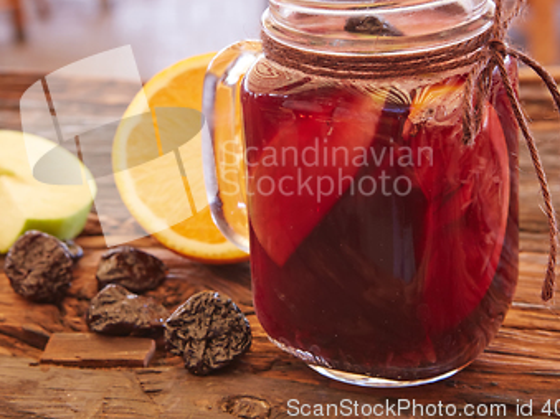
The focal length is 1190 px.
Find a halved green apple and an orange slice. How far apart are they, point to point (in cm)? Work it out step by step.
Halved green apple: pixel (15, 188), depth ≈ 44.7 cm
Orange slice: pixel (170, 164), depth ≈ 43.2 cm
Difference across the image ≈ 6.0 cm
Depth difference = 44.7 − 43.2 = 1.5 cm
Straight-line distance = √(difference across the image² + depth difference²) = √(6.0² + 1.5²) = 6.2 cm
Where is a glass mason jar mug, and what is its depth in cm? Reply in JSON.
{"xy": [369, 159], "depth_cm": 33.1}
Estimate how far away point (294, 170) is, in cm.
34.3
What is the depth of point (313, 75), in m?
0.338
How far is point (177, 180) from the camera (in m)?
0.430
